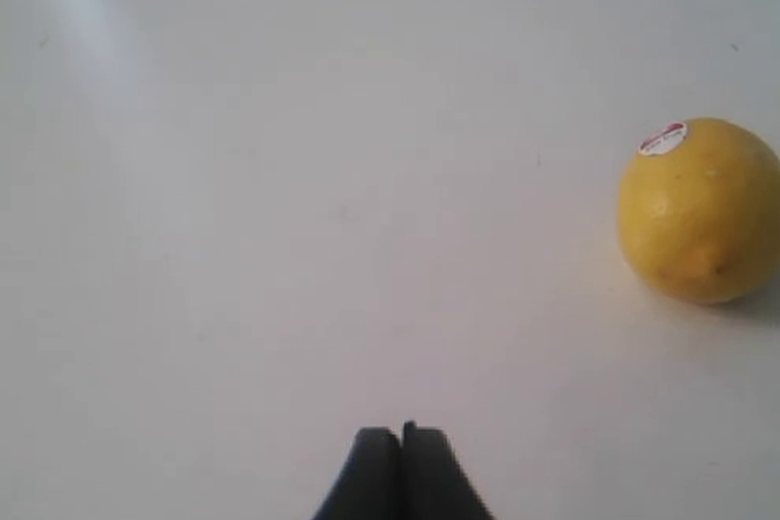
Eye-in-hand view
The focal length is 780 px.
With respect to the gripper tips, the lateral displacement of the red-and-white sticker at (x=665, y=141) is 8.8 centimetres to the right.
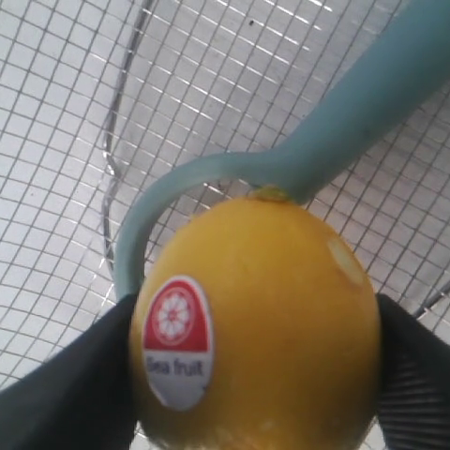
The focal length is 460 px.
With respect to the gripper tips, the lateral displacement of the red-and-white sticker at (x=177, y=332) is 1.5 centimetres to the left.
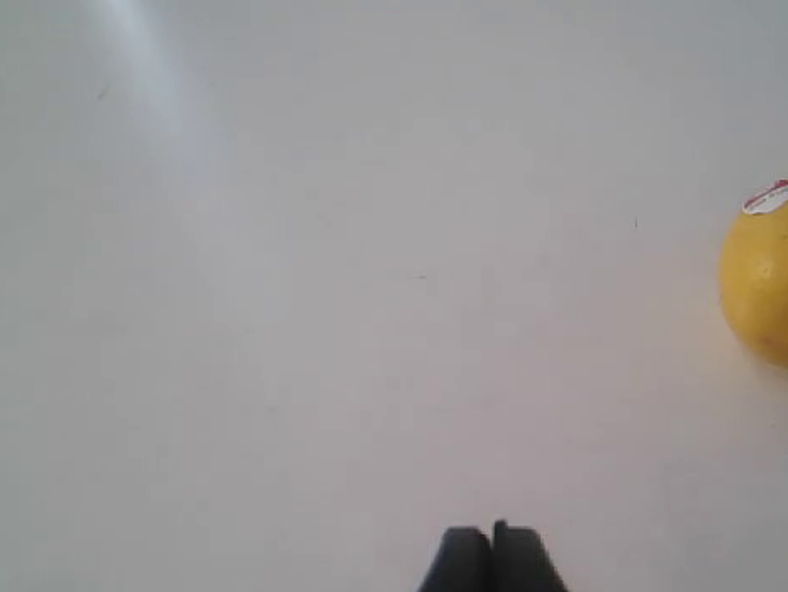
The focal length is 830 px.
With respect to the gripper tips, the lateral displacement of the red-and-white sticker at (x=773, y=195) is 8.8 centimetres to the right.
